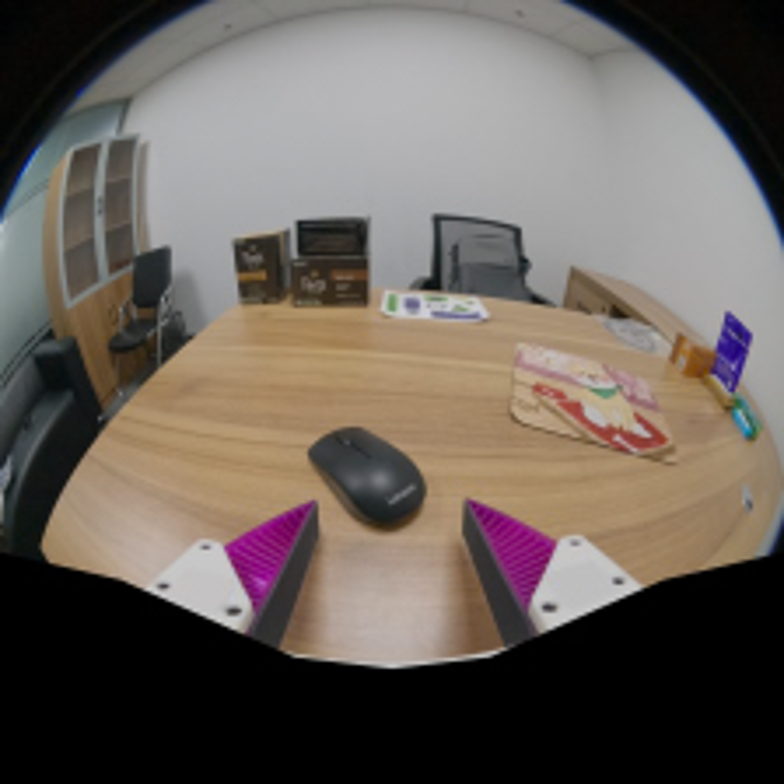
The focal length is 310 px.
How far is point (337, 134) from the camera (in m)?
1.207
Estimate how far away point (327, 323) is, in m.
0.496
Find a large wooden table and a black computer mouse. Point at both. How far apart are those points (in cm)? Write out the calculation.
Large wooden table: pixel (246, 404), depth ≈ 32.2 cm
Black computer mouse: pixel (365, 474), depth ≈ 22.0 cm
Offset across the image ≈ 15.3 cm
Depth offset = 32.2 - 22.0 = 10.2 cm
Distance = √(offset across the image² + depth offset²) = √(15.3² + 10.2²) = 18.4 cm
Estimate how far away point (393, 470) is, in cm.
22.2
